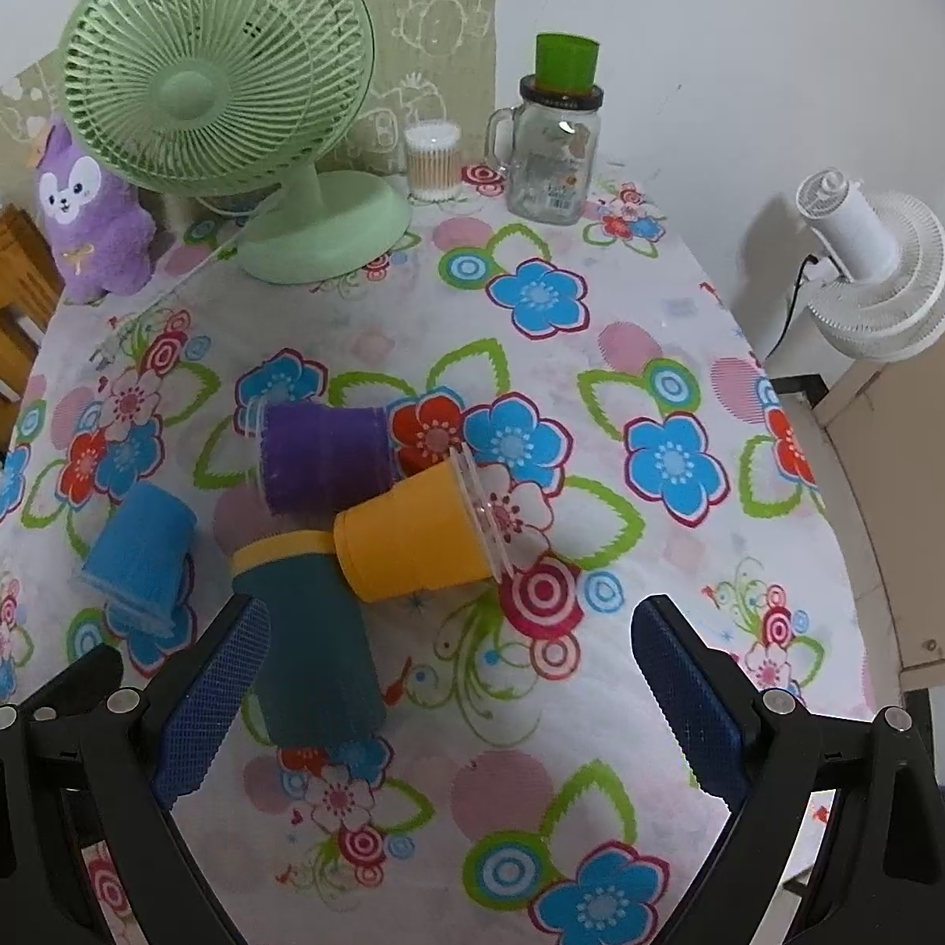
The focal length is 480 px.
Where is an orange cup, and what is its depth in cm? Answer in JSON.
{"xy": [415, 536], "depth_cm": 23.0}
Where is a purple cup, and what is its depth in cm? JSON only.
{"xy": [325, 454], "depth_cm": 25.6}
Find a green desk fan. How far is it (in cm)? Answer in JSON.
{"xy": [228, 99], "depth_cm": 19.7}
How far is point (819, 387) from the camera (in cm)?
111.7
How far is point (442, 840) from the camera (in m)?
0.213
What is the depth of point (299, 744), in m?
0.202
